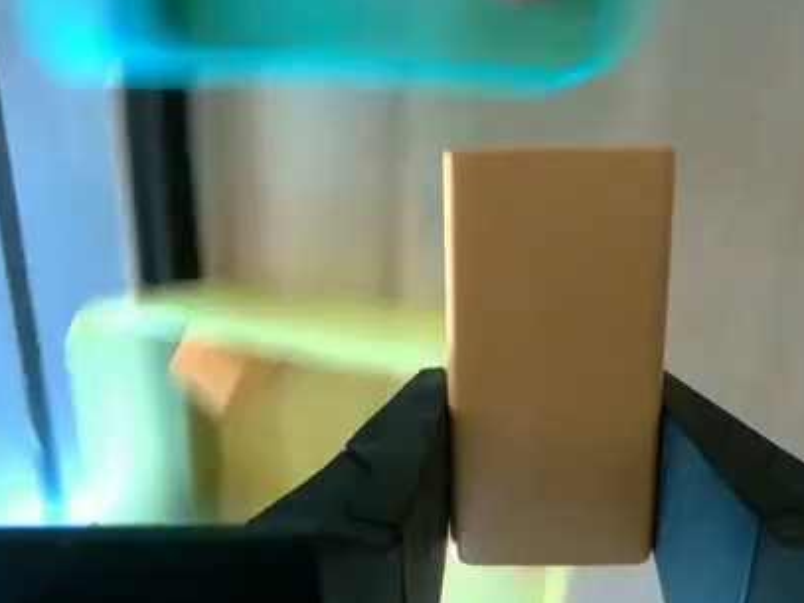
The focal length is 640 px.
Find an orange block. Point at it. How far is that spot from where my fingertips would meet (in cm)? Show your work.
Where the fingertips would meet: pixel (545, 404), depth ≈ 11.0 cm
Orange block: pixel (558, 344), depth ≈ 8.4 cm
Forward = object depth - fingertip depth = 8.4 - 11.0 = -2.6 cm
Right of the fingertips ≈ -0.1 cm
Down from the fingertips ≈ -1.2 cm
Distance = sqrt(forward^2 + right^2 + down^2) = sqrt((-2.6)^2 + (-0.1)^2 + (-1.2)^2) = 2.9 cm
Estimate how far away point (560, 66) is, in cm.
21.3
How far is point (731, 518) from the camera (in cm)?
6.9
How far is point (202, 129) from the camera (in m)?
0.265
